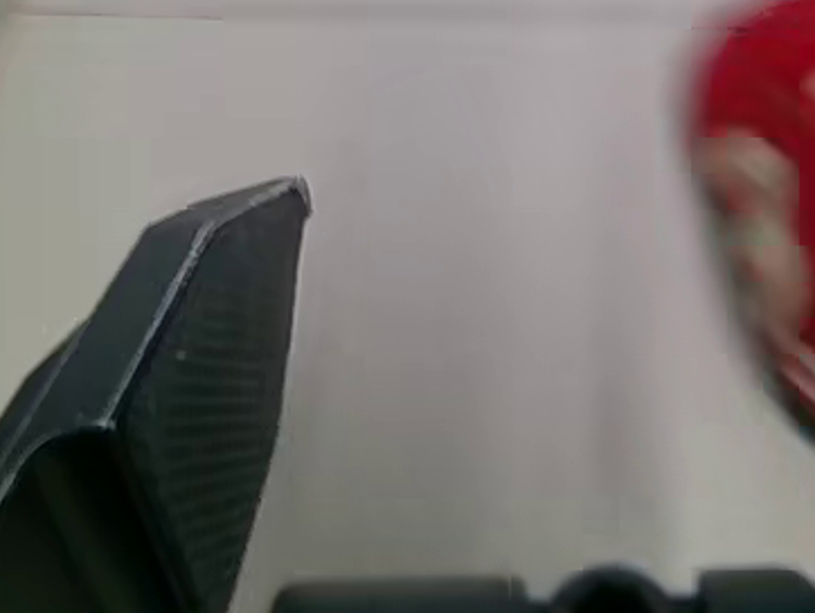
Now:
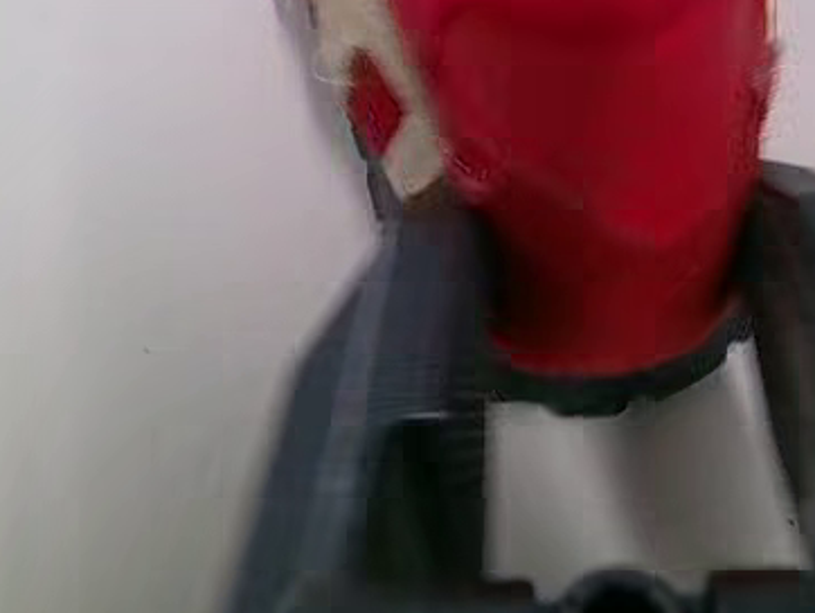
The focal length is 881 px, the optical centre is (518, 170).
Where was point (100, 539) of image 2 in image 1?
[528, 403]
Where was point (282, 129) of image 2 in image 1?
[638, 231]
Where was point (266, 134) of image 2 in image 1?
[630, 231]
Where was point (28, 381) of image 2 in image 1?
[501, 321]
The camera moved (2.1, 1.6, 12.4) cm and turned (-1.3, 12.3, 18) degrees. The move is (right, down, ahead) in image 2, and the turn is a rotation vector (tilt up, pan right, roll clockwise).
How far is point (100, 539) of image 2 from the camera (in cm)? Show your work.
In image 1: (528, 403)
Lens distortion: small
Without the rotation = (528, 403) rotated by (1.3, -12.3, -18) degrees = (410, 400)
Disparity in x = 410 - 100 = 310 px
Pixels from centre = 410 - 518 = -108 px
Depth = (focal length × move right - pixels from centre × move ahead) / disparity = (881 × 2.1 - (-108) × 12.4) / 310 = (1850.1 - (-1339.2)) / 310 = 3189.3 / 310 = 10.3 cm
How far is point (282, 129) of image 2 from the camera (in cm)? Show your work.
In image 1: (638, 231)
Lens distortion: small
Without the rotation = (638, 231) rotated by (1.3, -12.3, -18) degrees = (461, 200)
Disparity in x = 461 - 282 = 179 px
Pixels from centre = 461 - 518 = -57 px
Depth = (focal length × move right - pixels from centre × move ahead) / disparity = (881 × 2.1 - (-57) × 12.4) / 179 = (1850.1 - (-706.8)) / 179 = 2556.9 / 179 = 14.3 cm
